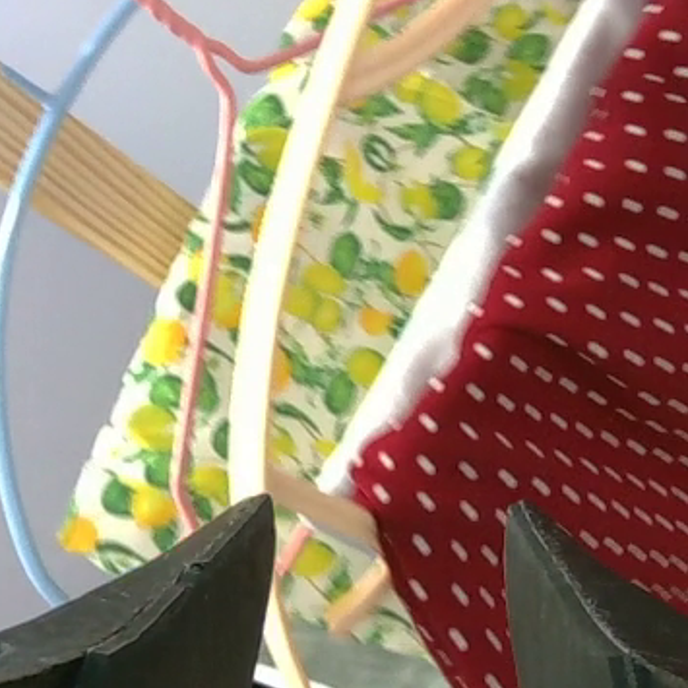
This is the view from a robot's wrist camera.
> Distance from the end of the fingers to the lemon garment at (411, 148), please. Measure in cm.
about 29.3 cm
